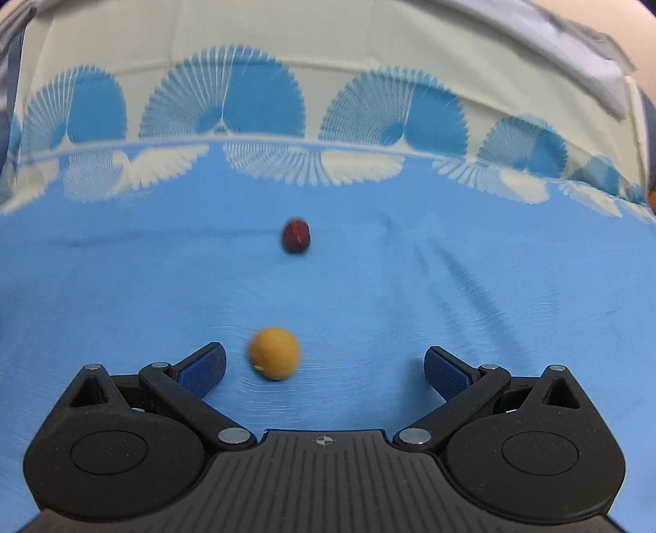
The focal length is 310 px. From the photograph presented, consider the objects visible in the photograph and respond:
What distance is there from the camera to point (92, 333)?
0.154 m

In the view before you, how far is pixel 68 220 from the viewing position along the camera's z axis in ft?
0.877

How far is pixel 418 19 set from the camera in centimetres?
37.4

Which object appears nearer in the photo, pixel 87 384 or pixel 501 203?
pixel 87 384

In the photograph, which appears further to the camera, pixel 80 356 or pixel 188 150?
pixel 188 150

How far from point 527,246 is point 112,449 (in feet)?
1.158

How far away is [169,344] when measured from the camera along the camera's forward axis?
15.7cm

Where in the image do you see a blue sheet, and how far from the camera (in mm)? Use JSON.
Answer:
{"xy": [123, 287], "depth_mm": 192}

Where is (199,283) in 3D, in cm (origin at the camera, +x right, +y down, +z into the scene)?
(-8.8, 0.6, 20.1)

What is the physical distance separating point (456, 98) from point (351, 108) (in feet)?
0.650

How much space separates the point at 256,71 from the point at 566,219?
1.749 feet

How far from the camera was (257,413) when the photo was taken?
13.0 centimetres

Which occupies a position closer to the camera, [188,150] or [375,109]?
[188,150]

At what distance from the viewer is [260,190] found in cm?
32.7

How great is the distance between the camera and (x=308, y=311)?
0.189 metres

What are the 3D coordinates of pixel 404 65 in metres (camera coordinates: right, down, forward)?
(0.132, -0.353, 0.416)

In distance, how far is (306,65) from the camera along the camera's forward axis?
0.403 meters

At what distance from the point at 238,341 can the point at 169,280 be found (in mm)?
81

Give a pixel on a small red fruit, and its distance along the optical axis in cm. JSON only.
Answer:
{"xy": [296, 235], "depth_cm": 23.6}

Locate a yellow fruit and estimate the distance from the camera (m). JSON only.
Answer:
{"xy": [274, 352], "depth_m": 0.142}
